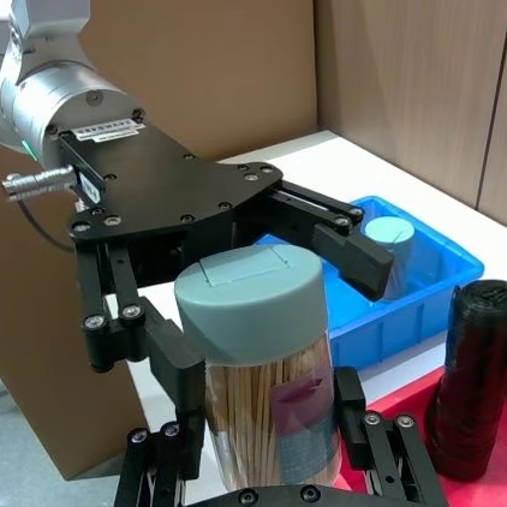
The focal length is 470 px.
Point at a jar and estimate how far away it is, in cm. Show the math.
Pixel: (251, 300)
Opposite edges: (206, 373), (331, 361)
Size in pixels = sqrt((331 - 206)^2 + (373 - 361)^2) = 126 px
Real size ≈ 3.7 cm
Distance from the camera = focal length * real size / size in pixels = 470 * 3.7 / 126 = 13.8 cm
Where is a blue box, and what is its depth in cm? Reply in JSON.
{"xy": [369, 330], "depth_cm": 41.6}
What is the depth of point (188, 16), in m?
0.733
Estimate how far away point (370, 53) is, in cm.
74.0
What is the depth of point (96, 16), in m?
0.678
